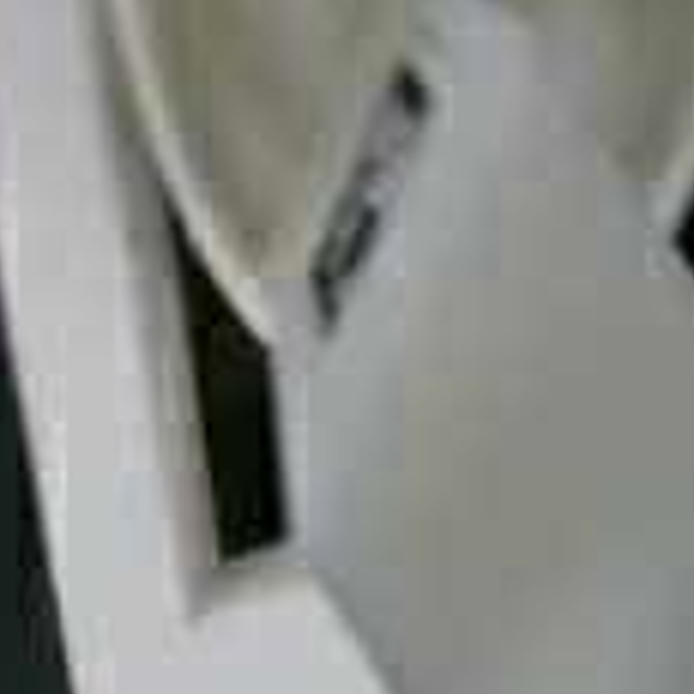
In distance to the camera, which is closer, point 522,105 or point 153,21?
point 522,105

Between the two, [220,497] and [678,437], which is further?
[220,497]

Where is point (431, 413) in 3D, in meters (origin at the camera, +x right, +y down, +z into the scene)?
(0.008, 0.004, 0.089)

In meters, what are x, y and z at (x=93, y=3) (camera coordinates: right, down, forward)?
(-0.040, -0.030, 0.157)

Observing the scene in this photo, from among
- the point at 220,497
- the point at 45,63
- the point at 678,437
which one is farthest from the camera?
the point at 220,497

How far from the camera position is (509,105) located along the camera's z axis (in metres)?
0.09

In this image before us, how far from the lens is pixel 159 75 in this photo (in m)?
0.16

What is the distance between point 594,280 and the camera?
87 millimetres

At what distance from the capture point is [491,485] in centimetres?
8.9

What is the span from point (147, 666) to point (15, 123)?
5.4cm

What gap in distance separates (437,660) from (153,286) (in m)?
0.09

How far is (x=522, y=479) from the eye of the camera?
0.09 meters

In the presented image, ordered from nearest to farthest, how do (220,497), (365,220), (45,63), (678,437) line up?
(678,437) → (365,220) → (45,63) → (220,497)

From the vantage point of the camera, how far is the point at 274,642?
0.16m

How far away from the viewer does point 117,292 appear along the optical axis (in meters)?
0.16

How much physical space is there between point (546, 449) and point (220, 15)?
10.3 centimetres

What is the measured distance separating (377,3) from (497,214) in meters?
0.09

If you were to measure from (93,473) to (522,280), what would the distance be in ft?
0.31

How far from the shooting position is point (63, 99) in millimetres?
157

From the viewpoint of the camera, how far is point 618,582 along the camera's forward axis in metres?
0.09

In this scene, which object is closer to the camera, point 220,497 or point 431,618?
point 431,618

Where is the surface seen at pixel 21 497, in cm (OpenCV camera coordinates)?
(-6.4, 1.7, 19.2)
